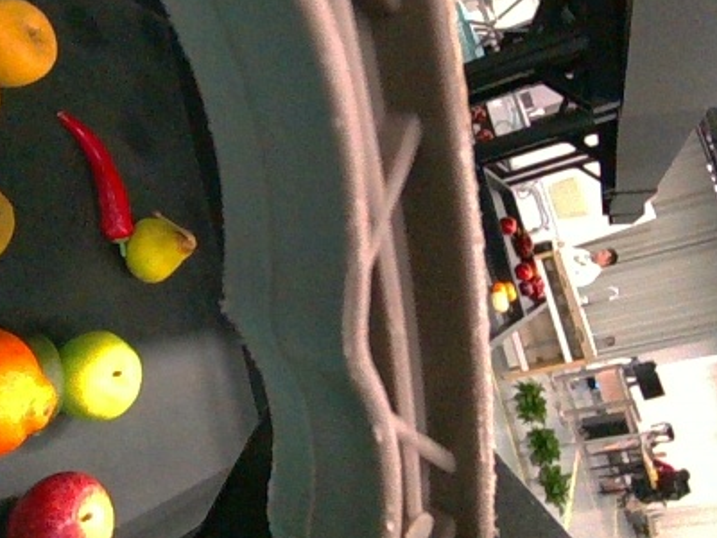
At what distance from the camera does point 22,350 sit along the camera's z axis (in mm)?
507

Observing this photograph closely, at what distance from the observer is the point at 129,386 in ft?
2.074

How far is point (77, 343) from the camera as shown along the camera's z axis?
2.012ft

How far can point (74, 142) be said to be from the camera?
2.396 ft

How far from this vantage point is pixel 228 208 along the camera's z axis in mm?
66

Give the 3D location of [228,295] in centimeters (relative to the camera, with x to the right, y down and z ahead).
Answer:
(-1.2, 0.2, 6.7)

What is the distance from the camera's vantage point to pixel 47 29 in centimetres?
63.3

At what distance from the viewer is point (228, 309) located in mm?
68

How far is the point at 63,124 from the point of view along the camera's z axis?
0.720 metres

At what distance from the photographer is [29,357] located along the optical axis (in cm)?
50.7
